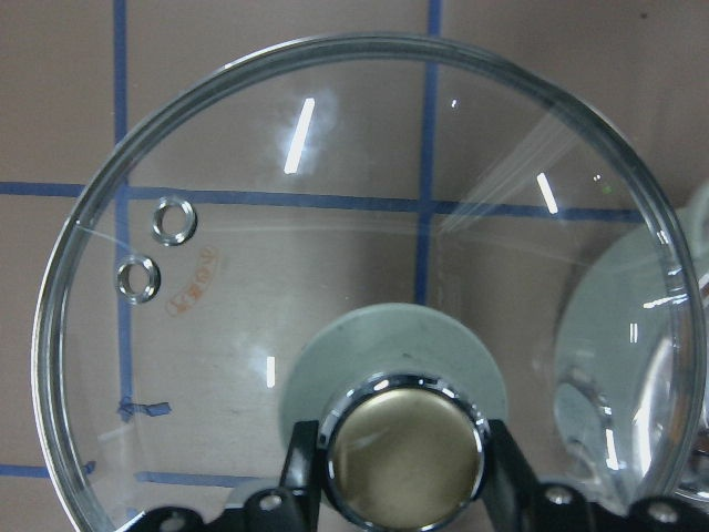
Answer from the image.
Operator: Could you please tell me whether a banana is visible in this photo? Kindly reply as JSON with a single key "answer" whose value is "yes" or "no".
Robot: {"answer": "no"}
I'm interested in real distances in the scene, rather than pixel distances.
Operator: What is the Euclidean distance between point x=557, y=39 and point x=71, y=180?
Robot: Approximately 38.7 centimeters.
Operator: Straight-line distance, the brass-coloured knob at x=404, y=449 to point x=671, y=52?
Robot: approx 39.1 centimeters
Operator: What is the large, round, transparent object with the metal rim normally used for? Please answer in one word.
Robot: Covering
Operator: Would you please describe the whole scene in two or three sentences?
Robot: A round, clear glass lid with a metal rim and a shiny round knob is seen from above, with dark gripper parts at the bottom edge. Beneath it is a brownish tiled surface marked with lines of blue tape. Bright reflections of lights show on the glass, and another shiny, rounded object is partly visible on the right.
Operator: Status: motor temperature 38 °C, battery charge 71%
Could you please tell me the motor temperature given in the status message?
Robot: The motor temperature is 38 °C.
